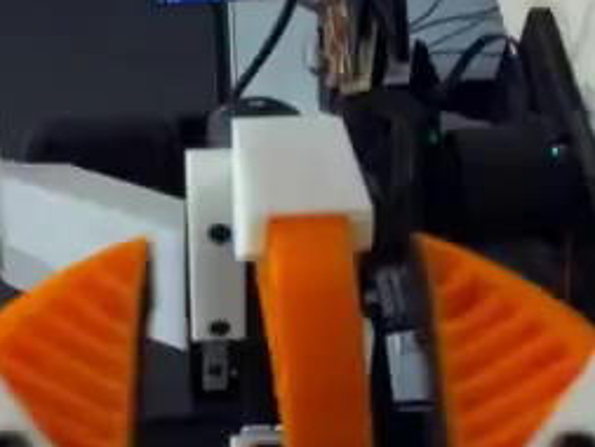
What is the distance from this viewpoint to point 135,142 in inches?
14.57

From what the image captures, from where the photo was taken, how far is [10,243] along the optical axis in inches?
13.20

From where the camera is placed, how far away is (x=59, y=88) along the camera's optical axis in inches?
126.36

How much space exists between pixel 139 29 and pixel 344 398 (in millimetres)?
3308

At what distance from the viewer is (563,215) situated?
443 millimetres

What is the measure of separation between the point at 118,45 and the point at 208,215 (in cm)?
318.0

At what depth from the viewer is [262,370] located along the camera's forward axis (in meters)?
0.313

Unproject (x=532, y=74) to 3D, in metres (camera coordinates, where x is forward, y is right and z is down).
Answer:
(0.495, 0.134, -0.085)

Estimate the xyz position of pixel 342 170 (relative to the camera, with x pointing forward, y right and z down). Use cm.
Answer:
(22.9, 1.2, -1.4)

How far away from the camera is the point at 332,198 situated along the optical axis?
0.709ft

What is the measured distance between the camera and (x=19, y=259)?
33.7 cm

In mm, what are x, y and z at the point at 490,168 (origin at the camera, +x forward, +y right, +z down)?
(435, 96, -28)

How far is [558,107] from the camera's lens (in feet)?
1.501

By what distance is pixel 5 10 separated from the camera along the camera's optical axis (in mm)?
3324

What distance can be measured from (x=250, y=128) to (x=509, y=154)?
0.227 metres

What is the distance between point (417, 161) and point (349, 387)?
7.87 inches
